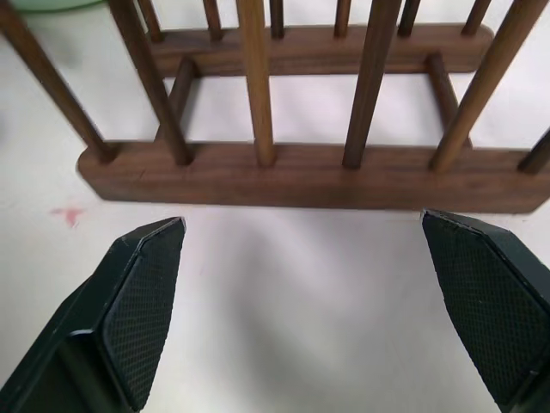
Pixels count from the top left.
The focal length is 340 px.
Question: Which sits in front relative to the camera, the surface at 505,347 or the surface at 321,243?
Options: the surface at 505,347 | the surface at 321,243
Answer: the surface at 505,347

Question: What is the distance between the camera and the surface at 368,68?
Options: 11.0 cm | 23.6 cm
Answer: 11.0 cm

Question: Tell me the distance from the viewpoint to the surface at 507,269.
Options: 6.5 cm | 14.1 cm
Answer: 6.5 cm

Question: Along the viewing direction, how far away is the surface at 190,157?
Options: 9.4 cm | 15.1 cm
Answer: 15.1 cm

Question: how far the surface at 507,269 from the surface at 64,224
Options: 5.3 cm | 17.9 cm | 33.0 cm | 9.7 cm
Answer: 17.9 cm

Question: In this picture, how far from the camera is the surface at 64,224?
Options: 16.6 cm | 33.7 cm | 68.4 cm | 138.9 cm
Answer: 16.6 cm

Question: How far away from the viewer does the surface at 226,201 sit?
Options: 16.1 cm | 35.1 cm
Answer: 16.1 cm

